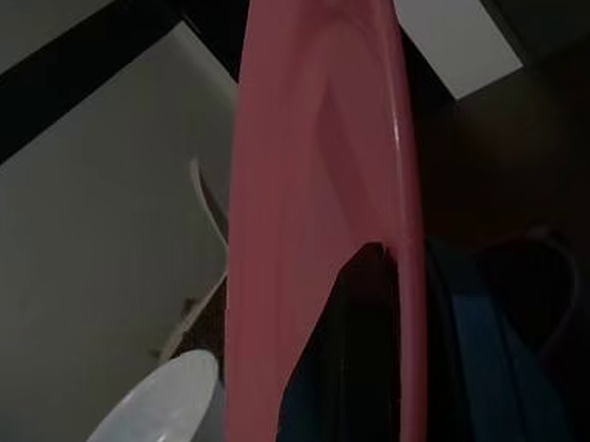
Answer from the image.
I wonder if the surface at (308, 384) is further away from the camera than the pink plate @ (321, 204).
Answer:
no
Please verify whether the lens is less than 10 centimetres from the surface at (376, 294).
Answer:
yes
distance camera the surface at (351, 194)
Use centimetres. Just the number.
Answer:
14.2
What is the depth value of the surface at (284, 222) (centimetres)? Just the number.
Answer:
18.9
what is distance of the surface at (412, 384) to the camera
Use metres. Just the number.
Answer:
0.067
